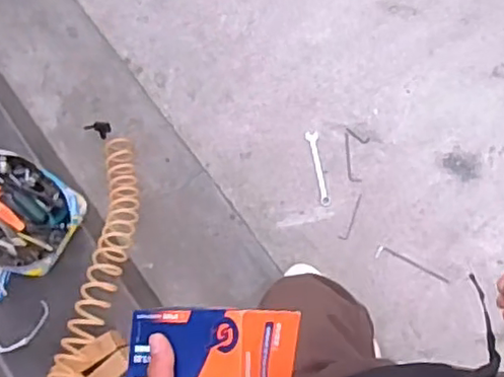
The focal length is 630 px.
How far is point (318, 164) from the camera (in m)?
1.57
